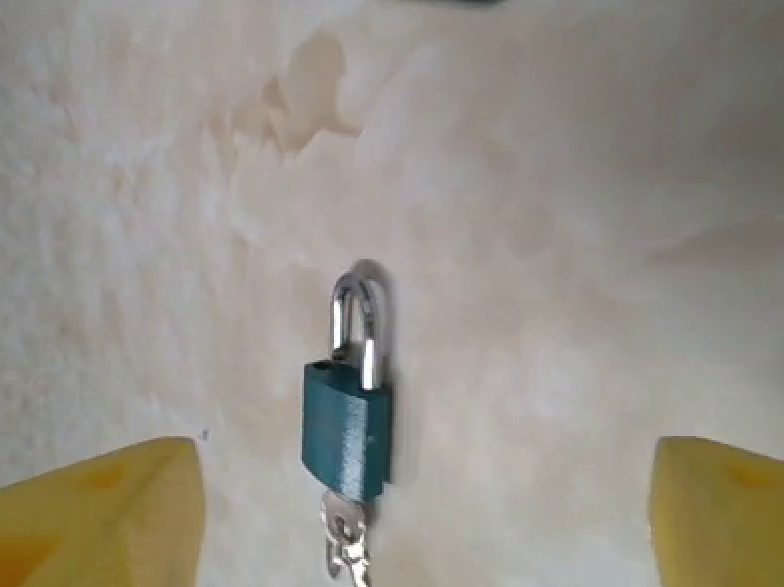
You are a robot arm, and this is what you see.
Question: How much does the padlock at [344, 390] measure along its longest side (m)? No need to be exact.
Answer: 0.05 m

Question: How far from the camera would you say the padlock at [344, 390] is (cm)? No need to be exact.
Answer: 17 cm

